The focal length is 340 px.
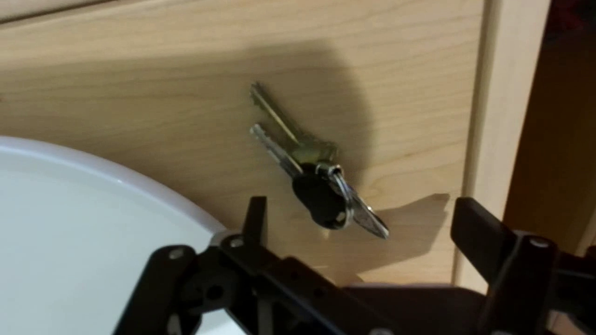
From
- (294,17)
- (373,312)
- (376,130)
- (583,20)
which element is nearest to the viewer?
(373,312)

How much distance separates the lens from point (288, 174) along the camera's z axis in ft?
0.507

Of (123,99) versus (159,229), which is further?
(159,229)

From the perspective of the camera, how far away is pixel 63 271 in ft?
0.645

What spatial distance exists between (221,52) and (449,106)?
0.093m

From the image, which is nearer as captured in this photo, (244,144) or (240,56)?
(240,56)

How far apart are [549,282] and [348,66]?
3.69 inches

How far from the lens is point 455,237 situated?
0.519 feet

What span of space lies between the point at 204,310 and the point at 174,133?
0.081m

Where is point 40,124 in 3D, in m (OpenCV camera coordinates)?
(-0.120, -0.021, 0.159)

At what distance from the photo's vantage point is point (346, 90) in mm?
138

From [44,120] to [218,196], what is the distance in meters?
0.086

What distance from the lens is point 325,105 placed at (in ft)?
0.468

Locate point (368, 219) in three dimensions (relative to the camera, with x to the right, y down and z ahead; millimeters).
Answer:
(34, 25, 167)

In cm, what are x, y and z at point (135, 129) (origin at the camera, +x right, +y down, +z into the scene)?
(-7.4, -1.9, 15.6)

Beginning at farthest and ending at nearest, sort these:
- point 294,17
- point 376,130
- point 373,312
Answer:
point 376,130 → point 294,17 → point 373,312

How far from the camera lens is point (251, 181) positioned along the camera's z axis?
0.553 feet

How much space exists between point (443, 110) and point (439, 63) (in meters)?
0.020

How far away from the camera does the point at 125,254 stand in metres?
0.185

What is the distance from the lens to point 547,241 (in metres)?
0.115

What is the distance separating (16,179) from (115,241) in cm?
5.3

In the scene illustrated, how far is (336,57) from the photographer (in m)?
0.131
